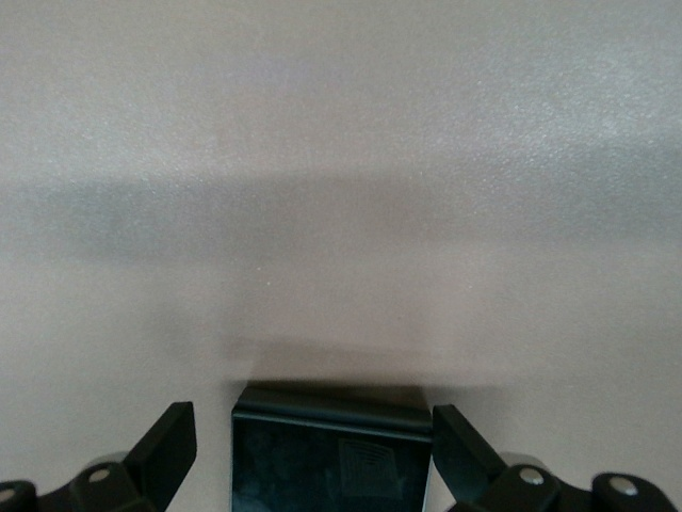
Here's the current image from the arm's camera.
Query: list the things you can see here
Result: two black gripper fingers, a black boxy object, a plain greyish surface
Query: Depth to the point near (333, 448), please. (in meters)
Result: The camera is 0.141 m from the point near (333, 448).
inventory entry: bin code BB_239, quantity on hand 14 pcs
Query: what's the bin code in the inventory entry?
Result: BB_239
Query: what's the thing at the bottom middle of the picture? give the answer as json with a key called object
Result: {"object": "black box-like item with a glossy face"}
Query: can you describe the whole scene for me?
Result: a robot gripper's two black fingers reach in from the bottom corners, with a dark, glossy boxy object between them. behind them is a plain greyish-beige surface with soft shadows and a faint shine. nothing else is sitting on it.
